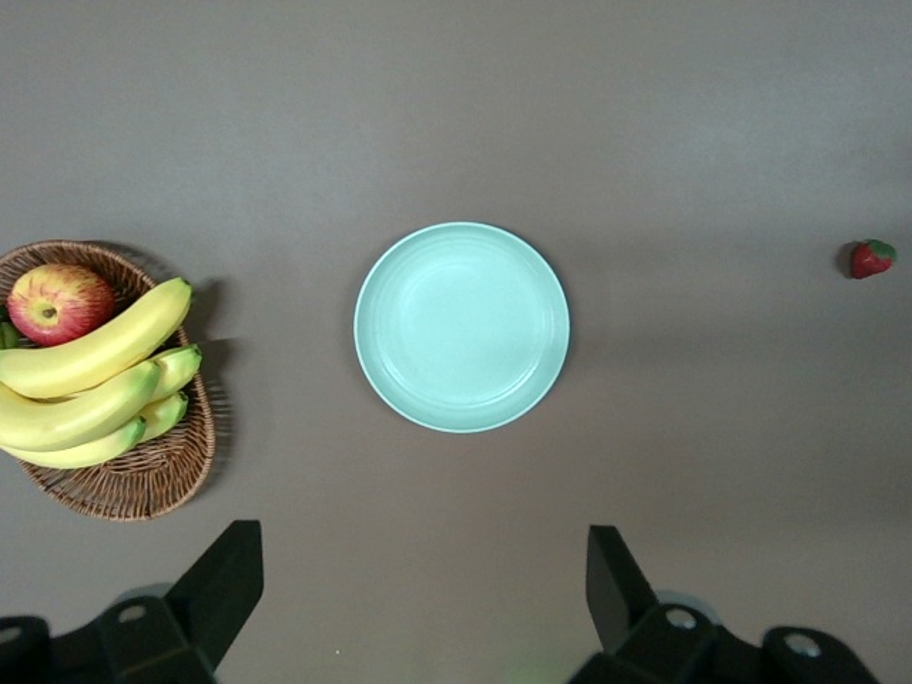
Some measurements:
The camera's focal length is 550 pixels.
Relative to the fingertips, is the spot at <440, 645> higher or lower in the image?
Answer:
lower
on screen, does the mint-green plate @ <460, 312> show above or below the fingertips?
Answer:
above
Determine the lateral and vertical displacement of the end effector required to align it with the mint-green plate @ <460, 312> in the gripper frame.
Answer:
right by 10 millimetres, up by 64 millimetres
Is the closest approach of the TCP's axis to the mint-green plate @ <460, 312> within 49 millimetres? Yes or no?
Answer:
no
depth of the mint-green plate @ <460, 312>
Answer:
526 millimetres
